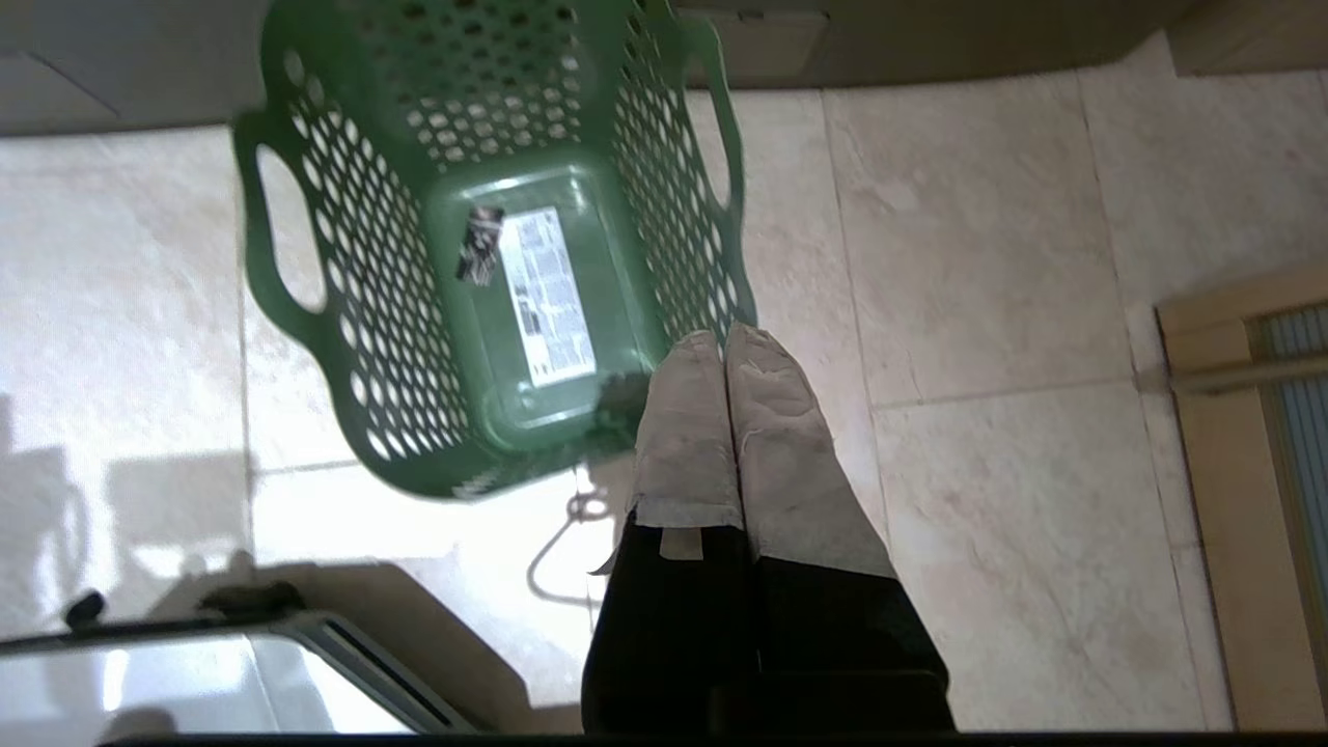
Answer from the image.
In real life, the white sticker is about 0.195 m long.
From the viewpoint of this photo, the white sticker is 0.752 m away.
The laundry basket is at a depth of 0.643 m.
